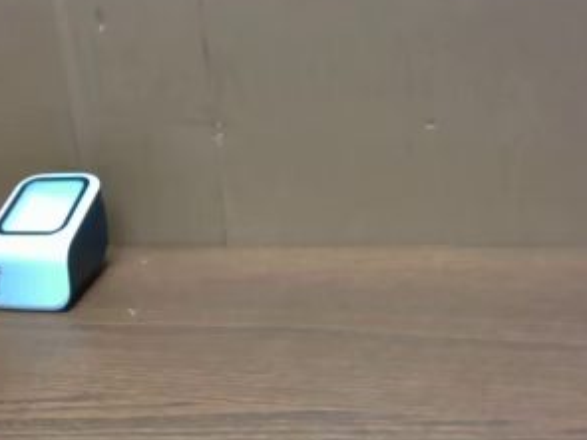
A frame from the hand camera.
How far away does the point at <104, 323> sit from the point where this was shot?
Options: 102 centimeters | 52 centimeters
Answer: 52 centimeters
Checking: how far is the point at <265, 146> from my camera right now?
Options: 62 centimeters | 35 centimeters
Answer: 62 centimeters
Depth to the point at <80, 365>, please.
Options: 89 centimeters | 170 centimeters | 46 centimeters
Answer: 46 centimeters
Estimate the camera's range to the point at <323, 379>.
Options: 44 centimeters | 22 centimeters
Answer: 44 centimeters
